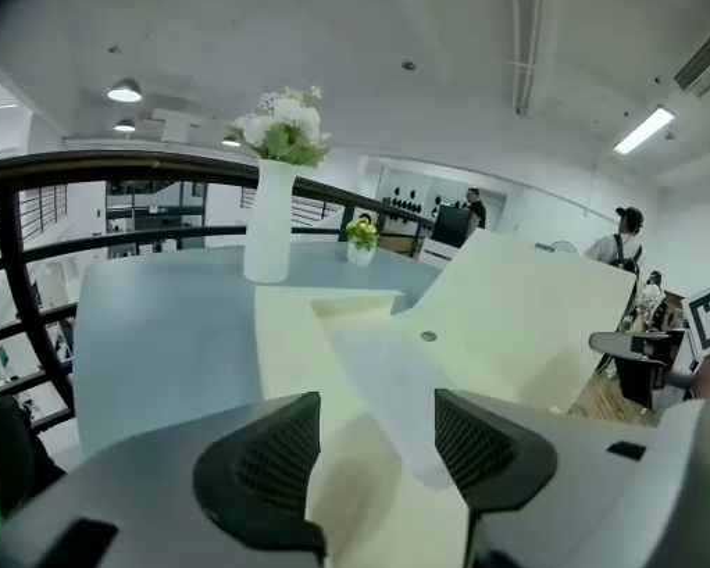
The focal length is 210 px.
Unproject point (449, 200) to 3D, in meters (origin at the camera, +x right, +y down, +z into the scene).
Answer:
(2.332, -2.121, 4.731)

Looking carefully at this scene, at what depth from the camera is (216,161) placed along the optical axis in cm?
55.7

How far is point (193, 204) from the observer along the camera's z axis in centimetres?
517.0

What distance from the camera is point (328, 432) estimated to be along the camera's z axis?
113mm

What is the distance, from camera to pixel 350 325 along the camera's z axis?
32.9cm

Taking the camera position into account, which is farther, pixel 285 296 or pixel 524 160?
pixel 524 160

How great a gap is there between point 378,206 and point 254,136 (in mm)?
1224

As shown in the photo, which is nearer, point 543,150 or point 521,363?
point 521,363

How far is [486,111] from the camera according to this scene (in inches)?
99.59

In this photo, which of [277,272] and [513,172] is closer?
[277,272]

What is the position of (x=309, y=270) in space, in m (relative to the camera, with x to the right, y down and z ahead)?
(-0.122, -0.037, 0.557)

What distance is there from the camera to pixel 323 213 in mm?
4926

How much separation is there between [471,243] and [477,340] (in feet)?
0.759

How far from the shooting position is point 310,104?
0.290m

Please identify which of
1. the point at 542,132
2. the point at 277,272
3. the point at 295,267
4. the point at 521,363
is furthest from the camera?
the point at 542,132

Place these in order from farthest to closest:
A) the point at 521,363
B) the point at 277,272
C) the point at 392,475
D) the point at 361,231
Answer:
the point at 361,231
the point at 277,272
the point at 521,363
the point at 392,475

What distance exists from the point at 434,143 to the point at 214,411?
13.830ft

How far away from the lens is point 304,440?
3.65 inches

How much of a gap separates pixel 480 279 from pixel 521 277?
0.079 meters

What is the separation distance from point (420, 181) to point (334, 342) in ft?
18.895

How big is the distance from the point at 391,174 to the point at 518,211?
11.755 feet

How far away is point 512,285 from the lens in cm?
31.5

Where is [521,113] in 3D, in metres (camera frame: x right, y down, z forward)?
(2.652, -2.885, 2.249)
